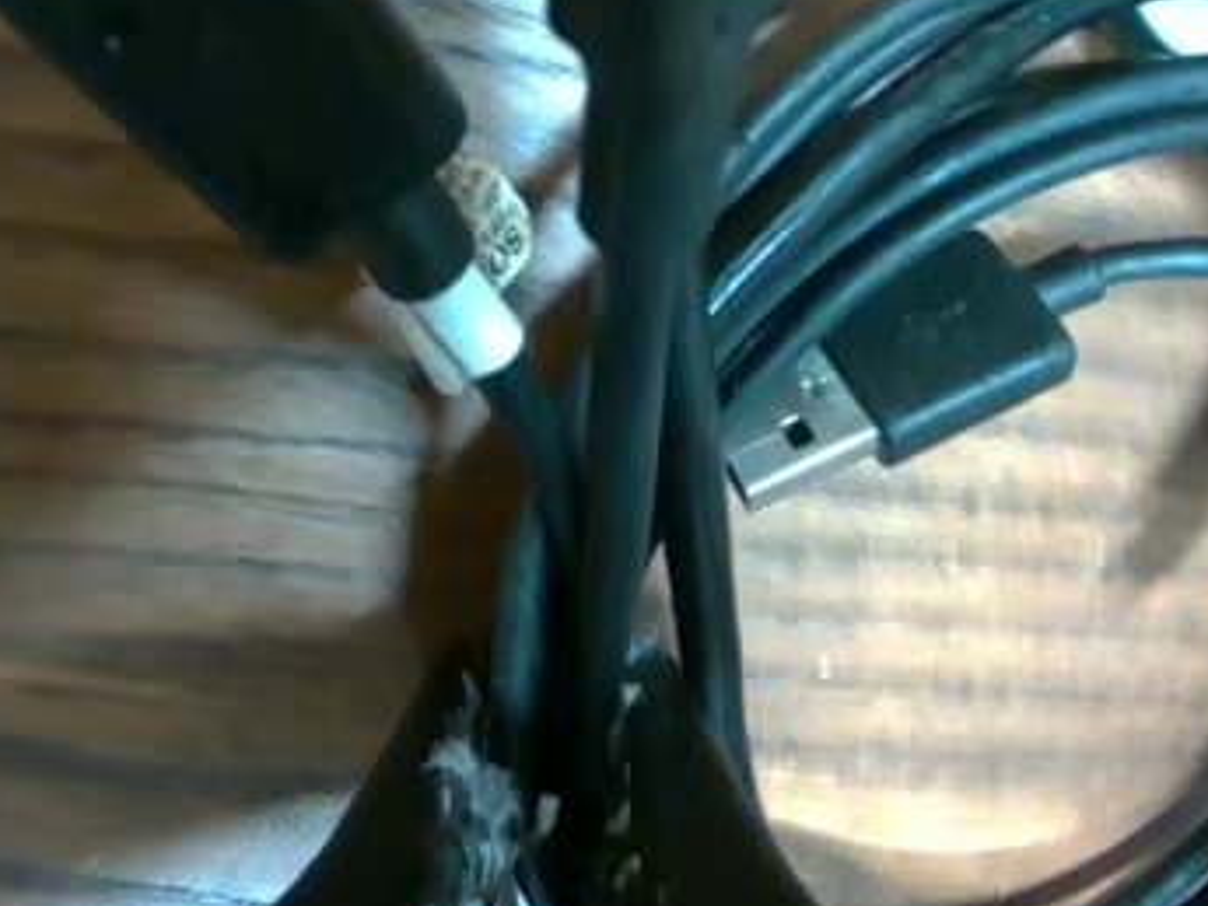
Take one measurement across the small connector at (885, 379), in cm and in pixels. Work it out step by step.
Real size ≈ 1.3 cm
Opposite edges: (852, 317), (923, 450)
Apparent size = √((923 - 852)² + (450 - 317)²) = 151 px
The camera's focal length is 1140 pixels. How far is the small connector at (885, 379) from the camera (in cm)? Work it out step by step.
Distance = focal length × real size / apparent size = 1140 × 1.3 / 151 = 9.8 cm
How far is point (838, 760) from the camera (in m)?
0.11
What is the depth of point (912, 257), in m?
0.10
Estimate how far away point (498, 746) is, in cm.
8.6
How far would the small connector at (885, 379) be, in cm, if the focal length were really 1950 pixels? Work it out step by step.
Distance = focal length × real size / apparent size = 1950 × 1.3 / 151 = 16.8 cm
